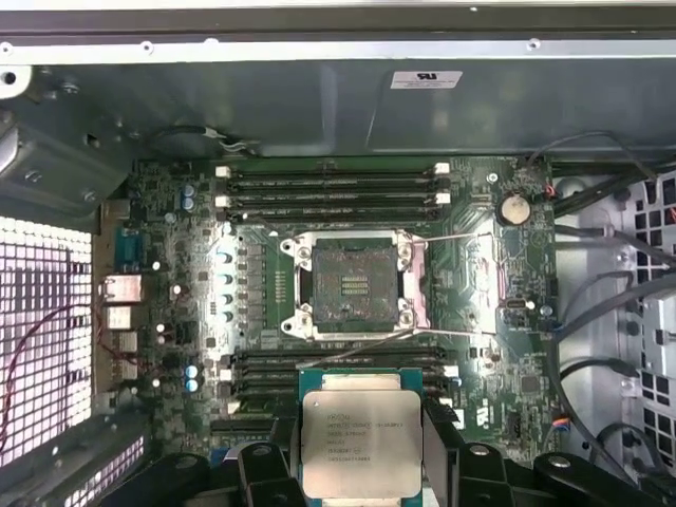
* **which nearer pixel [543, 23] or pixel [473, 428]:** Pixel [543, 23]
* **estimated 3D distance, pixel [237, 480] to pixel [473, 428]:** 23 cm
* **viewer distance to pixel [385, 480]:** 15 cm
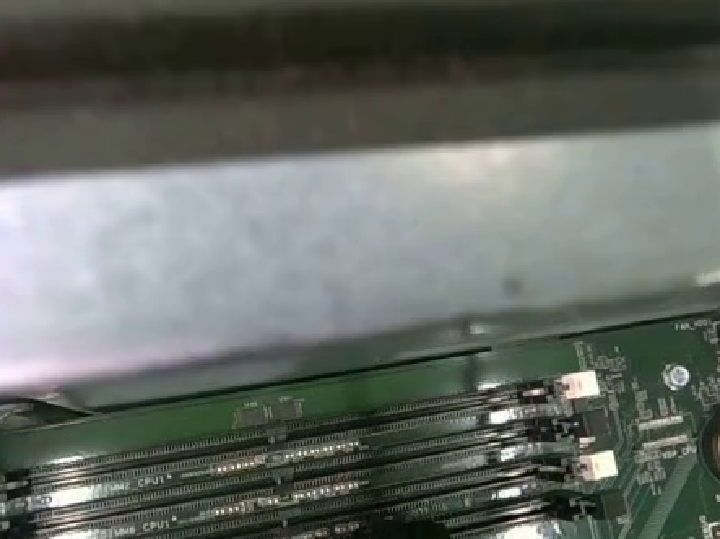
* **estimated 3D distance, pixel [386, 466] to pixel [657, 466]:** 8 cm
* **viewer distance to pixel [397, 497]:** 17 cm
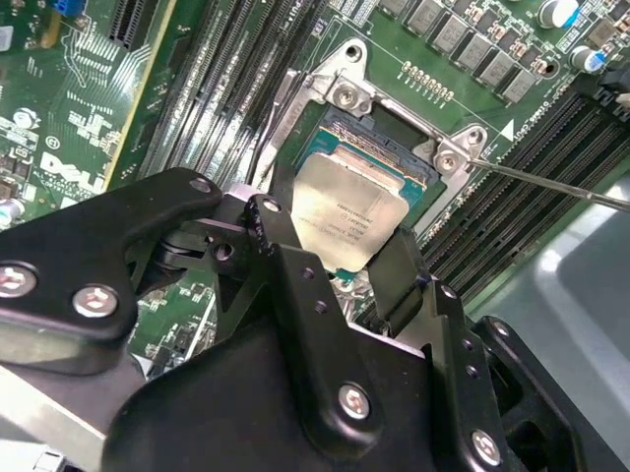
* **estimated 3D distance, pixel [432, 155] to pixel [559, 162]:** 5 cm
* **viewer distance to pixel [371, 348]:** 9 cm
